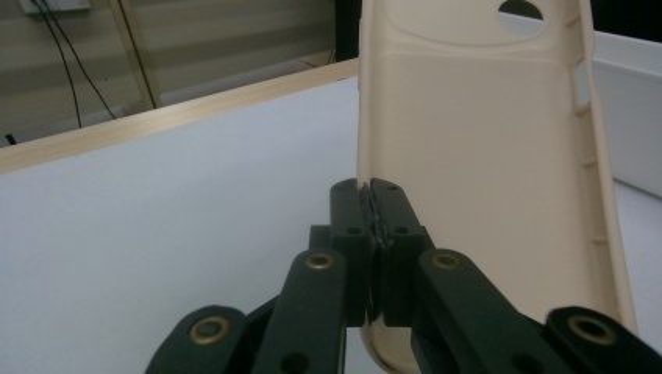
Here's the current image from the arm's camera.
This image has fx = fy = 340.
Operator: I want to know how far point (264, 105) is from the camera. I need it in m. Just the number.
Robot: 0.398
Operator: Work out how far point (147, 282) is from point (314, 80). I need it in m. Just the number.
Robot: 0.385
Operator: Please tell me the depth of point (147, 282) as seen from the camera. I need it in m. Just the number.
Robot: 0.212
Operator: Is point (8, 95) located more distant from the camera compared to point (150, 229)?
Robot: yes
Operator: Nearer to camera: point (314, 80), or point (128, 111)?
Robot: point (314, 80)
Operator: Compute the depth of point (220, 231) in camera coordinates. I need it in m. Just the number.
Robot: 0.246
